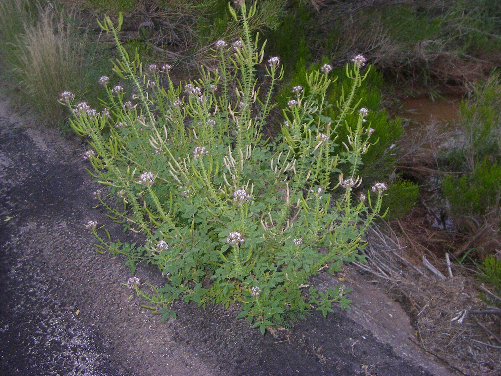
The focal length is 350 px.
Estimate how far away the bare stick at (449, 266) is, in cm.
285.2
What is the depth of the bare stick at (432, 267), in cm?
278.3
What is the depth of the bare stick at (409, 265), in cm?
279.9
